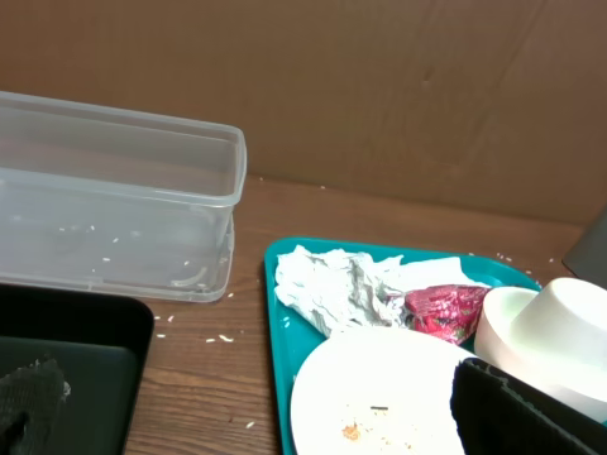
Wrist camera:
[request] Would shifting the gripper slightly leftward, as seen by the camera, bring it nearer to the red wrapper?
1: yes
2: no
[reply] 2: no
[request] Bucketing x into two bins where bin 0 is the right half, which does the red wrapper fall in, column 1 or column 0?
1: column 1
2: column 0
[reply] 2: column 0
